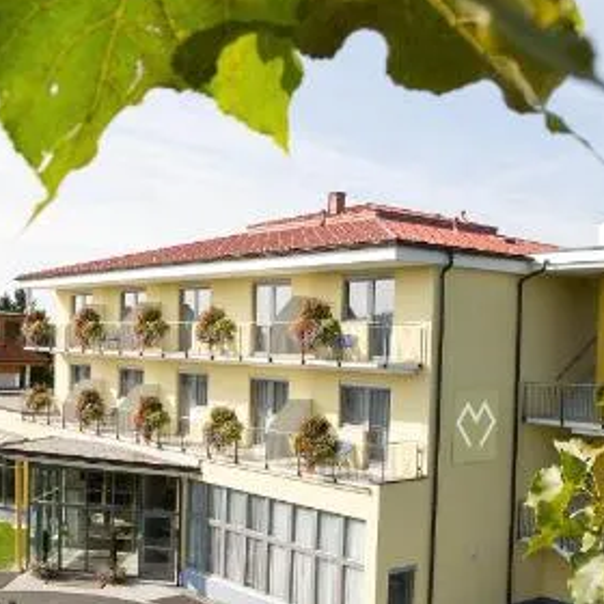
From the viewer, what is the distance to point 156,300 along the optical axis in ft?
79.1

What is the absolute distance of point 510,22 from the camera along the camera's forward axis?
1.02 ft

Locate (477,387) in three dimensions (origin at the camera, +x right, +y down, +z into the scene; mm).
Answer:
(3321, 1659, 18602)

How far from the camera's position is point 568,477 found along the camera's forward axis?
3012 mm

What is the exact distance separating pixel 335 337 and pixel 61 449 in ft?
25.3

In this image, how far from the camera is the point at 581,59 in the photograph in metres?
0.31

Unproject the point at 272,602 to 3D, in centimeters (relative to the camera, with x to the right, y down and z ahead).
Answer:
(-58, 595, 1834)

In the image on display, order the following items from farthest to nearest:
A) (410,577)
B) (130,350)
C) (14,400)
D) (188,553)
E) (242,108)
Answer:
(14,400)
(130,350)
(188,553)
(410,577)
(242,108)

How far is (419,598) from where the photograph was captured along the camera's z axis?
1723 cm

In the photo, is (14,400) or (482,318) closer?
(482,318)

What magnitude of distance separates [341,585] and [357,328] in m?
4.92

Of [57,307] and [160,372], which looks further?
[57,307]

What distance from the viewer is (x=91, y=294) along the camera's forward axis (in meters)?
27.3

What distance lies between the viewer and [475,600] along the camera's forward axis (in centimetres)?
1841

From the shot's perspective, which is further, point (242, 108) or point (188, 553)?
point (188, 553)

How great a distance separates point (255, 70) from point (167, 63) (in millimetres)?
78

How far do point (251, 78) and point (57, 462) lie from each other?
72.1 ft

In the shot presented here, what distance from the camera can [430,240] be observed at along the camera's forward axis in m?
18.7

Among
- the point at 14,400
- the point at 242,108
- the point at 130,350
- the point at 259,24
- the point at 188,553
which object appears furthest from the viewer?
the point at 14,400

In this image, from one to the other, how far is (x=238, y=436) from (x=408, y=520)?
4.62 meters

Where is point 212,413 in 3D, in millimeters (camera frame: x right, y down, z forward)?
(-2016, 2496, 20878)

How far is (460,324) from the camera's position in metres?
18.2

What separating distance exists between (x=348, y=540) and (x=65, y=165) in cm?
1711
